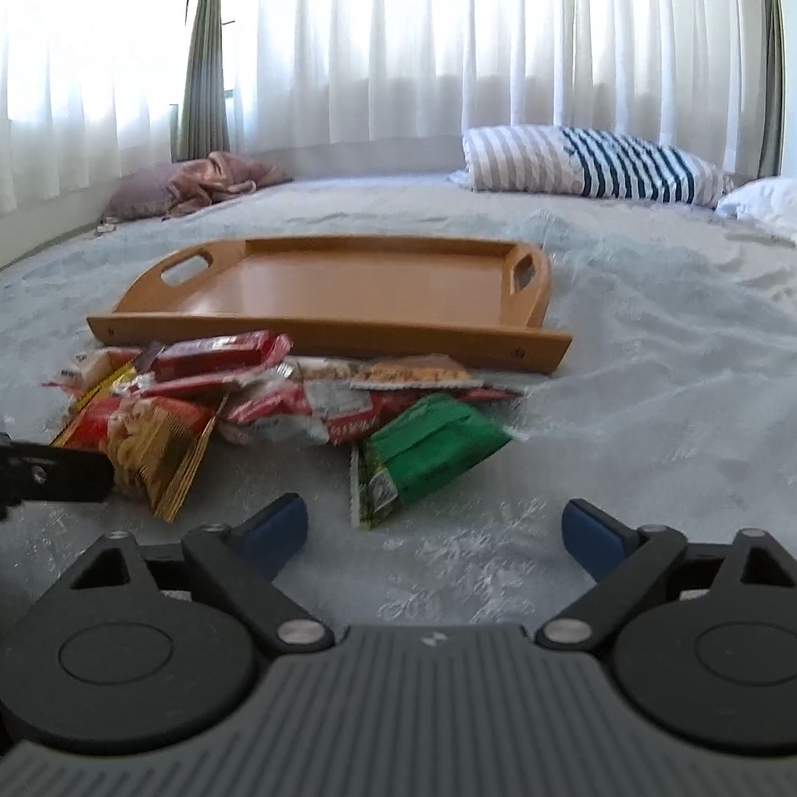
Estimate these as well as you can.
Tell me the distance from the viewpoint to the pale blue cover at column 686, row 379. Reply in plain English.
The depth is 0.251 m.

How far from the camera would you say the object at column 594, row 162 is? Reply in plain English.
Roughly 1.162 m.

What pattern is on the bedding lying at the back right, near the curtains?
It has stripes, some pale and some dark on white.

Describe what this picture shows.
A robot gripper faces a pile of colorful snack packets in front of a wooden tray on a bed, with curtained windows behind.

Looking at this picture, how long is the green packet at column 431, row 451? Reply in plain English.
Around 0.060 m, longest side.

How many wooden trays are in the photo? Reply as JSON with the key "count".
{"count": 1}

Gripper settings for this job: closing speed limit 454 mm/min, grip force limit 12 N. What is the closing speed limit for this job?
454 mm/min

